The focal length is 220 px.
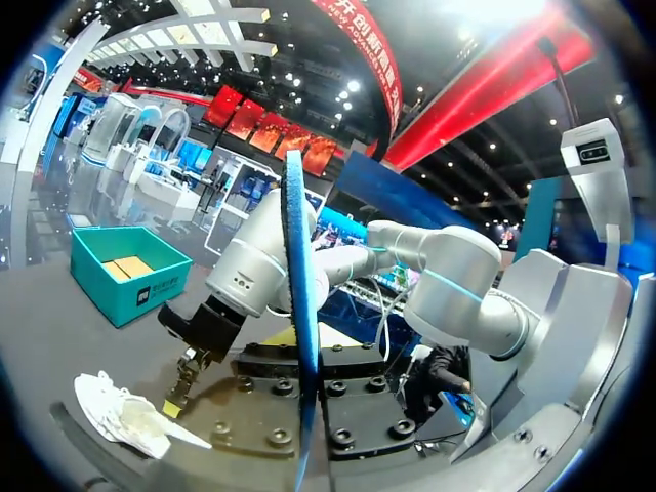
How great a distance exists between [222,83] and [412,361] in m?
7.954

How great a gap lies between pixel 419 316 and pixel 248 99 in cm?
766.9

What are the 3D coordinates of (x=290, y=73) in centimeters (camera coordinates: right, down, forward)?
(-79.7, -452.8, 434.7)

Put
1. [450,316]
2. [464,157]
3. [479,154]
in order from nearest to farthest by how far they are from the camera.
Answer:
[450,316], [479,154], [464,157]

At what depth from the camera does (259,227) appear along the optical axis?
0.940ft

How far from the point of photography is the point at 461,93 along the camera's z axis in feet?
7.885

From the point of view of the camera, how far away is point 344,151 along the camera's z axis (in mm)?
6429

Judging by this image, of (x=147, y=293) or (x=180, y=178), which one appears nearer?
(x=147, y=293)

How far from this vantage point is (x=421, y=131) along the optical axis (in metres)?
3.999

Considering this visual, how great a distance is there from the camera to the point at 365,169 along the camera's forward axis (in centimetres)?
218.9

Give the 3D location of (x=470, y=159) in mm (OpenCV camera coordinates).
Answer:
(4115, -2360, 4563)

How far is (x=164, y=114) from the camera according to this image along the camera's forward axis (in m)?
3.453

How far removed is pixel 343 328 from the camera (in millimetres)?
2326

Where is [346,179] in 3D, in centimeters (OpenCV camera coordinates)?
(27.5, -69.2, 221.1)

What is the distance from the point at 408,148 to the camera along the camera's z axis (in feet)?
15.511

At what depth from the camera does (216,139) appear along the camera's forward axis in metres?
5.707

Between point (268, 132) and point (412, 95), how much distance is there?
4.404m

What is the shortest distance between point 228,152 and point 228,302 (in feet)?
22.329

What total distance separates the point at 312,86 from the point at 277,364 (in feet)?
20.432

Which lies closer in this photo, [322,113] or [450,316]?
[450,316]

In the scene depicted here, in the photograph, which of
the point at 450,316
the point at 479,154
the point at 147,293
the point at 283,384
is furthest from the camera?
the point at 479,154

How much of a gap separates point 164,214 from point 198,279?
3857mm

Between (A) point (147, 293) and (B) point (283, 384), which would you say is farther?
(A) point (147, 293)
